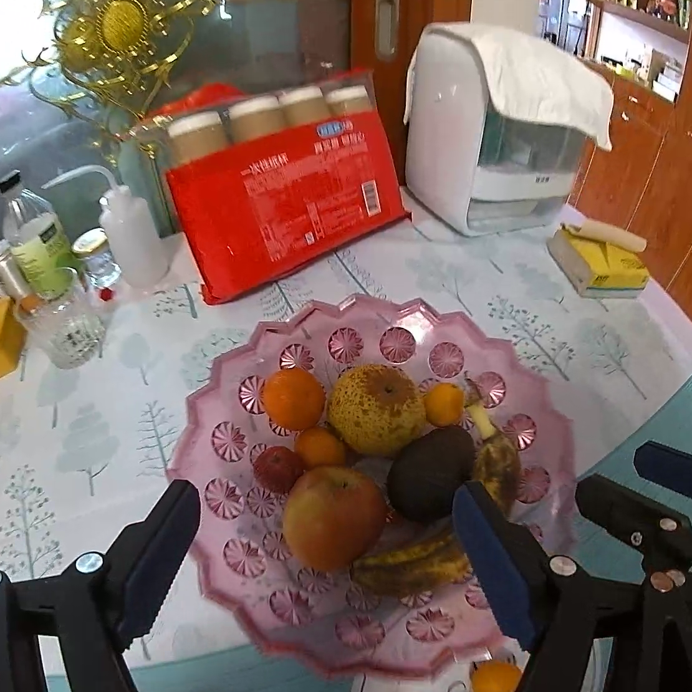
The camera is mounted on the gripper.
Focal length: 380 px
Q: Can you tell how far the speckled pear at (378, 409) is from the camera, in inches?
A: 10.1in.
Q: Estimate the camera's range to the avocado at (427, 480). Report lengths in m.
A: 0.239m, roughly.
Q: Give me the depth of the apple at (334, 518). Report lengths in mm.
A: Around 215mm.
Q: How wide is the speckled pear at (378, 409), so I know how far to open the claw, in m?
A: Close to 0.066m.
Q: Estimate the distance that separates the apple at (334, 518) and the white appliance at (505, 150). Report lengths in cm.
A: Best guess: 45.4cm.
